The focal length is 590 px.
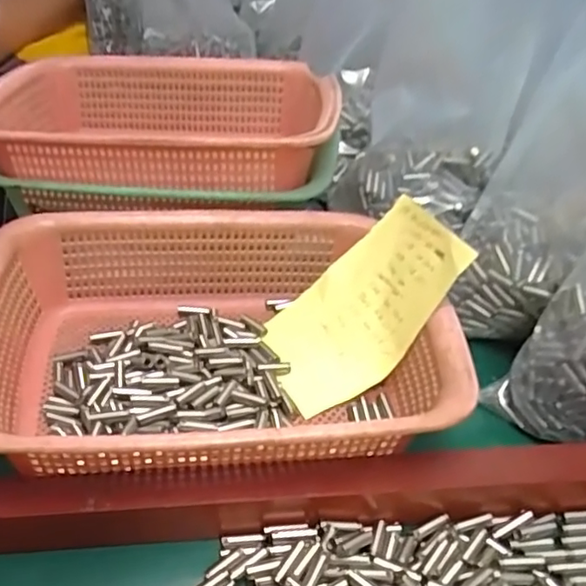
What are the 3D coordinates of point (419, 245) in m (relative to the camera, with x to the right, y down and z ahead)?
(0.082, -0.027, 0.422)

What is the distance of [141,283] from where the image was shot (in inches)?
17.96

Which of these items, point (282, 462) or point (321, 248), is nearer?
point (282, 462)

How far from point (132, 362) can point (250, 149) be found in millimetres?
177

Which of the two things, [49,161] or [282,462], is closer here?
[282,462]

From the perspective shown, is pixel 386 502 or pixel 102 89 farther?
pixel 102 89

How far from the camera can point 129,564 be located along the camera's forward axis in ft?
0.998

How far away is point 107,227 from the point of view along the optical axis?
1.426ft

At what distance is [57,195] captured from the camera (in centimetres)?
47.0

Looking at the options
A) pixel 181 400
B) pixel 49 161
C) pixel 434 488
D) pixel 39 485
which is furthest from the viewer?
pixel 49 161

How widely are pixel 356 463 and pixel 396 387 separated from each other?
0.288 feet

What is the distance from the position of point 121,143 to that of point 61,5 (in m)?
0.627

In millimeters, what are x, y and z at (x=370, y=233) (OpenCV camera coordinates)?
(54, -39, 460)

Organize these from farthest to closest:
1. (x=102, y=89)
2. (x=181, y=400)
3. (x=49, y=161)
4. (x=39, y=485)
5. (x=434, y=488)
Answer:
(x=102, y=89) → (x=49, y=161) → (x=181, y=400) → (x=434, y=488) → (x=39, y=485)

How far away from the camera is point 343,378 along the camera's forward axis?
41.2 cm

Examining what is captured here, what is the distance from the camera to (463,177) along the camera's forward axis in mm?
518

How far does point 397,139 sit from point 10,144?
11.78 inches

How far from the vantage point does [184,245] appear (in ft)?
1.487

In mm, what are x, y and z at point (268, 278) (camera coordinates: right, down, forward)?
(-22, -8, 483)

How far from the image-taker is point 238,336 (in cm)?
44.3

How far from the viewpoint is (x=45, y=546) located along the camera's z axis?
298mm

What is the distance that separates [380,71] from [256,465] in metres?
0.348

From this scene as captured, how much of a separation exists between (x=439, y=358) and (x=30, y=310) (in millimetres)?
279
